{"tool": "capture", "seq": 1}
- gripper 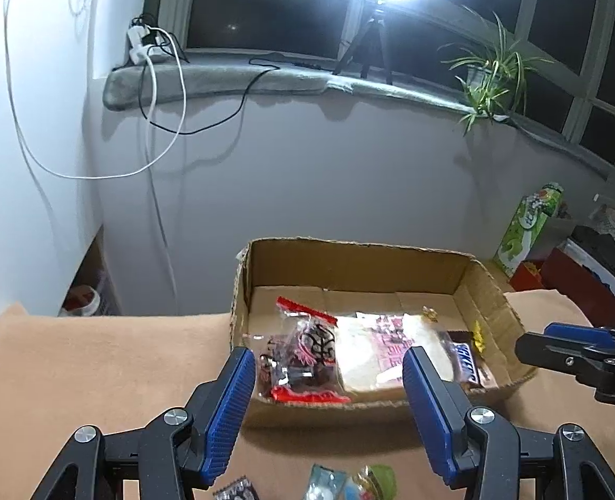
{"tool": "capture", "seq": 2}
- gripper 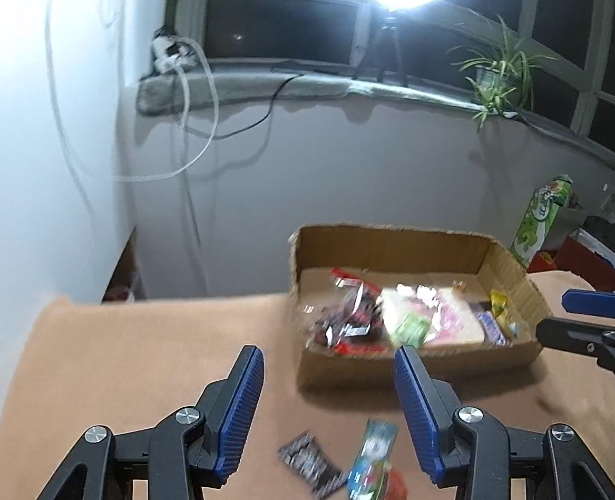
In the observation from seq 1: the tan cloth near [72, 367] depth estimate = 9 inches.
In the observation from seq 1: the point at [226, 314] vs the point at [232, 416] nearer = The point at [232, 416].
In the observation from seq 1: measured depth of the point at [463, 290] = 14 inches.
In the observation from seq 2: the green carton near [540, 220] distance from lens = 32 inches.
